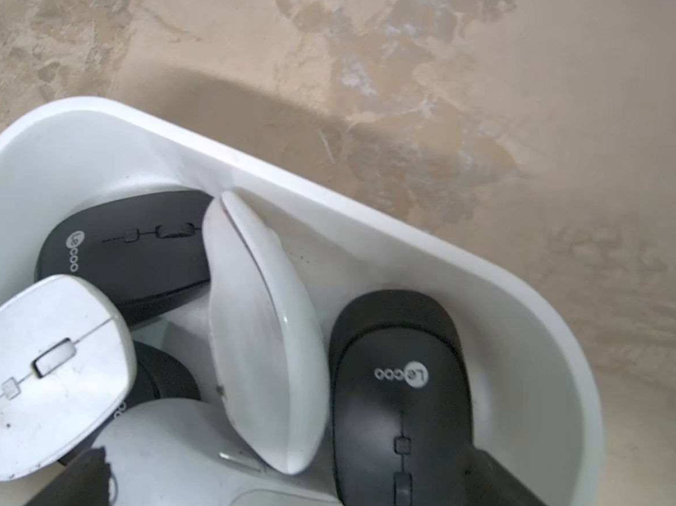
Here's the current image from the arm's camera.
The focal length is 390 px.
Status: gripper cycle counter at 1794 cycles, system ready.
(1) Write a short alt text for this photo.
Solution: Black and white computer mice lie jumbled in a white plastic bin on a mottled beige surface.
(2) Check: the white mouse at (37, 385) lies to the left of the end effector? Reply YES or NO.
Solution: YES.
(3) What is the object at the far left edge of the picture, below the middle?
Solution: It is a white computer mouse with a scroll wheel.
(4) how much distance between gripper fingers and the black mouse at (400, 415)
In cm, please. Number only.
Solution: 8.0
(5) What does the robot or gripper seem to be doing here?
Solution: It seems to be picking up or placing computer mice in a white bin.
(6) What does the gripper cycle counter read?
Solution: 1794 cycles
